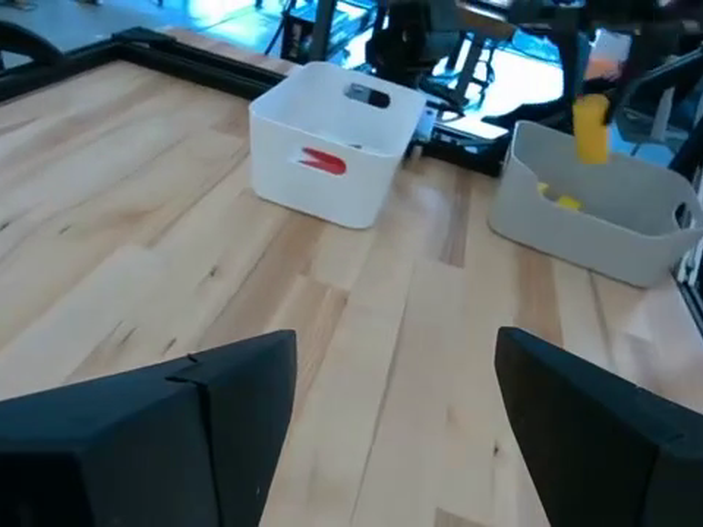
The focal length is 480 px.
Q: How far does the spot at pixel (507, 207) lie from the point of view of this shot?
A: Roughly 19.0 inches.
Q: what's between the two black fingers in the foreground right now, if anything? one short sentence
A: The foreground gripper isn't holding anything.
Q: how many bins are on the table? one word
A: Two
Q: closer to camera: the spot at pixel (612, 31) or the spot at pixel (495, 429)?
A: The spot at pixel (495, 429) is nearer the lens.
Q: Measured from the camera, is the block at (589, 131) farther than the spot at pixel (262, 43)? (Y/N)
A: N
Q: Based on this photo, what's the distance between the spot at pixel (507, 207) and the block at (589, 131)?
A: ~4.0 inches
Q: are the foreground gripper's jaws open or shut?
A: wide open
